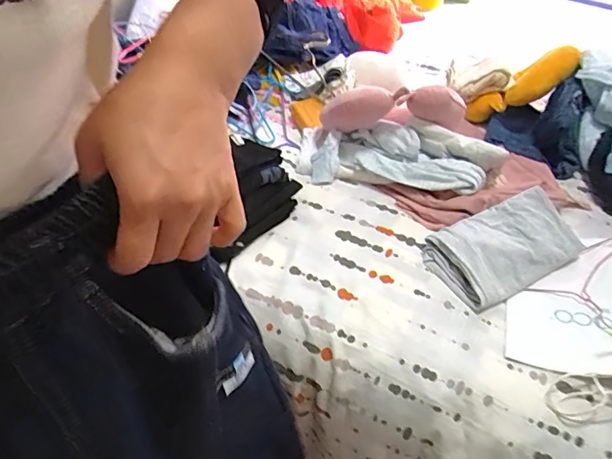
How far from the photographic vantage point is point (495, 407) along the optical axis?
635 mm

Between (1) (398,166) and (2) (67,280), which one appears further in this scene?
(1) (398,166)

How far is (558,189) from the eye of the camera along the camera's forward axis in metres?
0.973

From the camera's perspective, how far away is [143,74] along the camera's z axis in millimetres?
238

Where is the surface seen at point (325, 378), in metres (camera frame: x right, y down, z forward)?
(0.029, 0.224, 0.692)

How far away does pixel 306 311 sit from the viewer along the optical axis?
71.0 cm

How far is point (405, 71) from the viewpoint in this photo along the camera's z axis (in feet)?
4.855

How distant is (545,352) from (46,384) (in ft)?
2.251

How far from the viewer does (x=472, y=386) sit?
64.7 cm

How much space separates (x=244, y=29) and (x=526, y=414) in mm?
618

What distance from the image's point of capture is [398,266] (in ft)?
2.567

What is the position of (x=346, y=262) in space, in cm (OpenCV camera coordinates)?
(6.9, 5.6, 77.9)

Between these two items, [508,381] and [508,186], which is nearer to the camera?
[508,381]

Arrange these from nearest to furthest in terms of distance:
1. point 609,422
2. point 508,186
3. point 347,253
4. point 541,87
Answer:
1. point 609,422
2. point 347,253
3. point 508,186
4. point 541,87

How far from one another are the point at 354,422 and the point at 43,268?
575mm

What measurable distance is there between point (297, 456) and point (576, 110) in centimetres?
100.5

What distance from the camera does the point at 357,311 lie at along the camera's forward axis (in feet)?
2.331

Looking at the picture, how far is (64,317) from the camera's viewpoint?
0.257m

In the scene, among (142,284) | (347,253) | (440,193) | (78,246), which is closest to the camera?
(78,246)

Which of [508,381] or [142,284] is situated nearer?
[142,284]

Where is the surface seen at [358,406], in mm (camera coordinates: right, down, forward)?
(78, 263, 685)

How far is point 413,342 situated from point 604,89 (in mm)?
773

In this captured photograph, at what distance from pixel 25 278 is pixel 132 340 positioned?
7.9 cm
